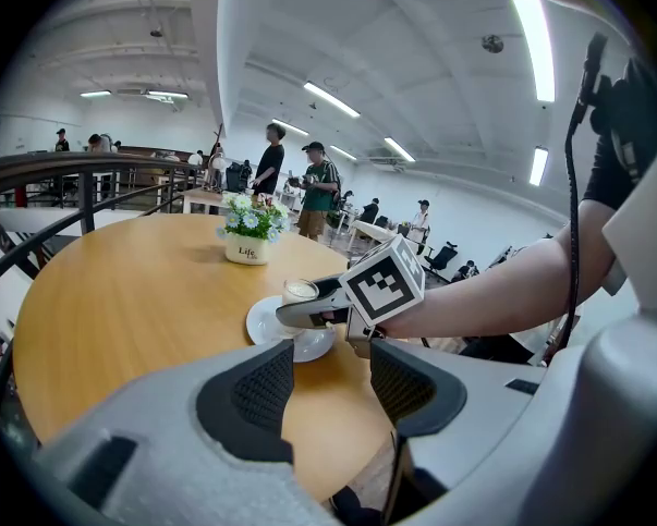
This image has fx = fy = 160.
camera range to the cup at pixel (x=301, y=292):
24.8 centimeters
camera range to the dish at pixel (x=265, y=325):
25.1 centimeters
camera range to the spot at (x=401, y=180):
504.1 centimeters
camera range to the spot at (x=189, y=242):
40.7 centimeters
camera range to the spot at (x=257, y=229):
38.4 centimeters
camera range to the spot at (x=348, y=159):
550.8 centimeters
